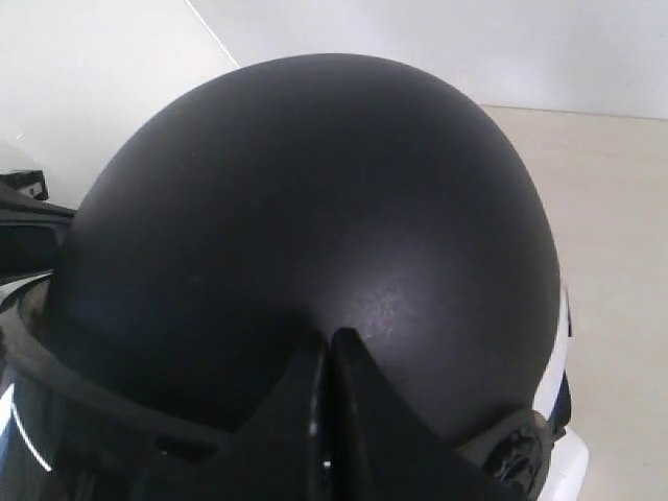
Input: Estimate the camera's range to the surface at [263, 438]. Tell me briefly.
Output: From the viewpoint of this photo, the surface at [263, 438] is 2.9 in away.
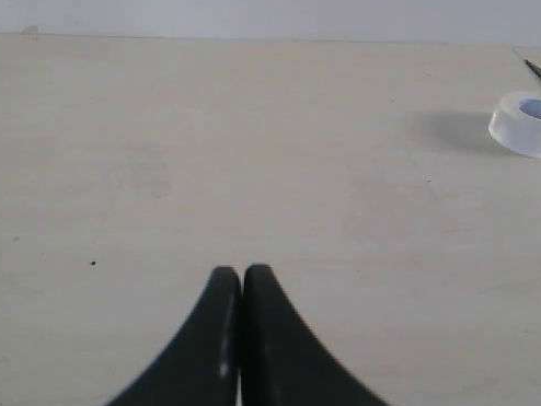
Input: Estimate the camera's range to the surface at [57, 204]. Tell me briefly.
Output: From the viewpoint of this photo, the surface at [57, 204] is 15.9 in away.
